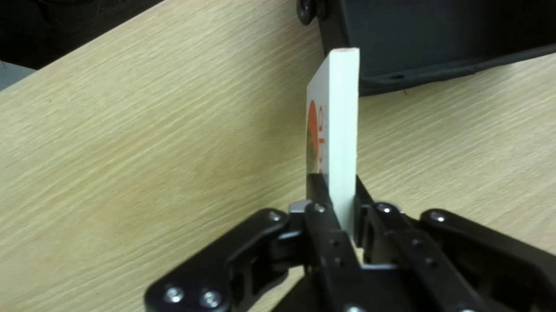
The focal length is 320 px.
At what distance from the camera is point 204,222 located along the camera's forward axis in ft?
0.924

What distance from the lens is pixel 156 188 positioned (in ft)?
0.907

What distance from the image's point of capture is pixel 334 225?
0.114m

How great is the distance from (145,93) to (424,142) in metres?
0.244

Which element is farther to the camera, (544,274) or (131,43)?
(131,43)

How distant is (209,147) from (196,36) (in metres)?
0.094

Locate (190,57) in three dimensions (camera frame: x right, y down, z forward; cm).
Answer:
(-7.3, -8.4, 26.6)

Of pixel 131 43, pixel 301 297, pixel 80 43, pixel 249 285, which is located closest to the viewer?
pixel 301 297

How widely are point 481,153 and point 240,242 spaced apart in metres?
0.268

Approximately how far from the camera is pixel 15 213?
0.897ft

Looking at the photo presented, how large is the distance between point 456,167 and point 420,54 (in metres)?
0.106

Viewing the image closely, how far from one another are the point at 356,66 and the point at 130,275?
0.262 metres

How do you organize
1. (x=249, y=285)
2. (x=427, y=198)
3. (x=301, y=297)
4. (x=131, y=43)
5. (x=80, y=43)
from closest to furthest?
1. (x=301, y=297)
2. (x=249, y=285)
3. (x=131, y=43)
4. (x=427, y=198)
5. (x=80, y=43)

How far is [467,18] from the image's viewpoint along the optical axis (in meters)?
0.267

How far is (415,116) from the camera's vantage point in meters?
0.280

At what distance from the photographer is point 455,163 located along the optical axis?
0.286 meters

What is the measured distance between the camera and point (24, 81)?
0.862ft

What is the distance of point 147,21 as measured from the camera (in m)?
0.262

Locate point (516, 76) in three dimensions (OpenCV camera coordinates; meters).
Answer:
(0.209, -0.072, 0.280)

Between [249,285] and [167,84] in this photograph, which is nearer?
[249,285]

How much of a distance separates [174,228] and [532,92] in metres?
0.338

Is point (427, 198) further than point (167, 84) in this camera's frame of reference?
Yes

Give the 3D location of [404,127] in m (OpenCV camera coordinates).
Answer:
(0.111, -0.027, 0.280)
